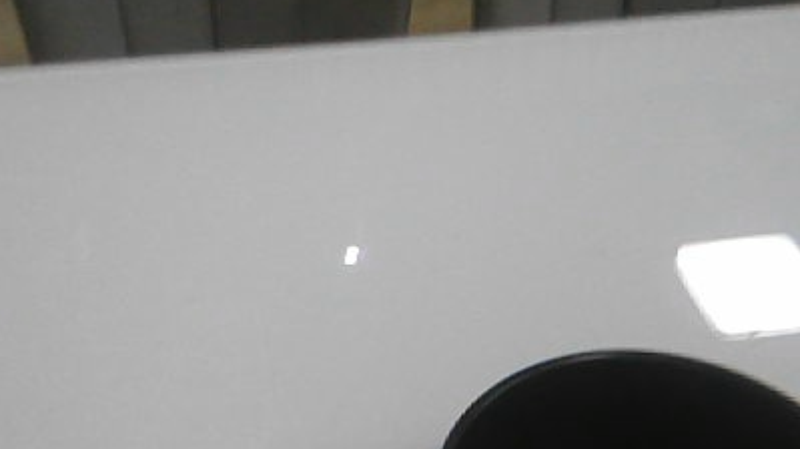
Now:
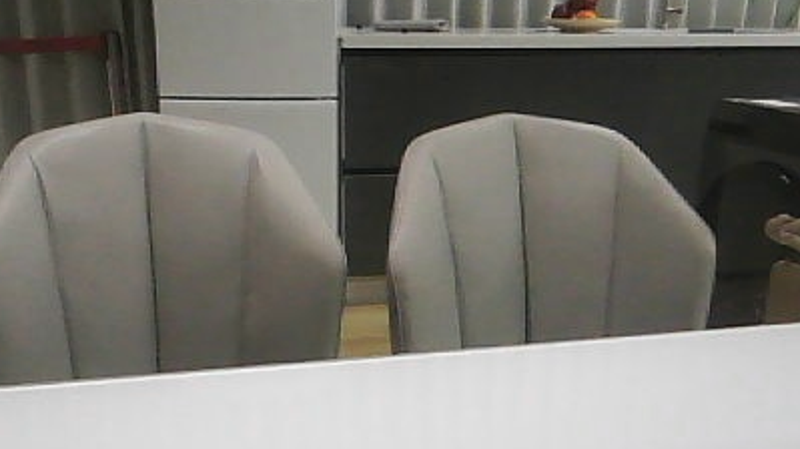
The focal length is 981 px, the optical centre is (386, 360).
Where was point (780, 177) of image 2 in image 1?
out of view
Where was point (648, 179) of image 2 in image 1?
out of view
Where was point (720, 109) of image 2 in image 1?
out of view
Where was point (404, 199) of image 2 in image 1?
out of view
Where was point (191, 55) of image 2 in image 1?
out of view
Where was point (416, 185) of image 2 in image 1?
out of view
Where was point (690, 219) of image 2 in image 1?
out of view
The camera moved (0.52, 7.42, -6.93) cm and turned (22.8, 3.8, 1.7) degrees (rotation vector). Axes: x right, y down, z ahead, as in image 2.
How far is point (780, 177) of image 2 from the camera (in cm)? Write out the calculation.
Same point in image 1: out of view, so can't triangulate
Depth ≈ 216.7 cm
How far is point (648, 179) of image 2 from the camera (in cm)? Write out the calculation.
Same point in image 1: out of view, so can't triangulate
Depth ≈ 140.2 cm
